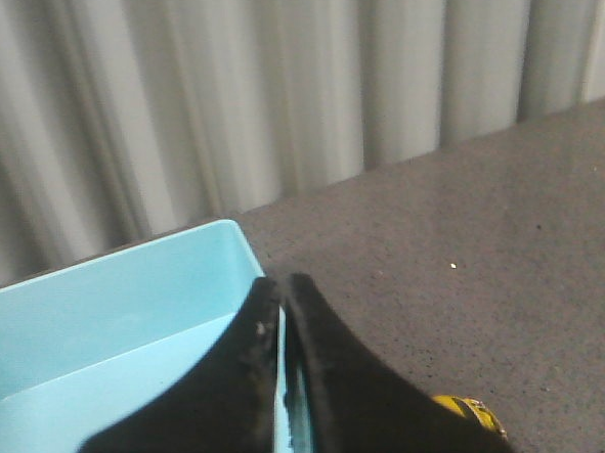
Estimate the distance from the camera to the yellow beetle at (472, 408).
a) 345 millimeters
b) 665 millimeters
a

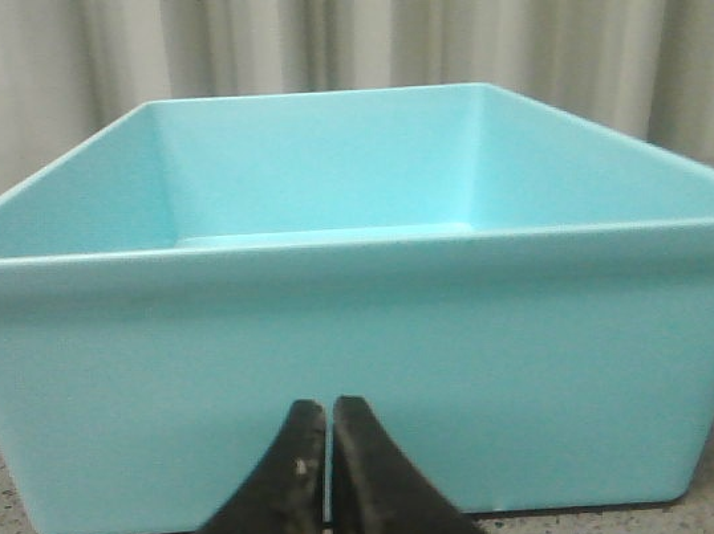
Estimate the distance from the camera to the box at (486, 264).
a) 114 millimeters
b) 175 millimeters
b

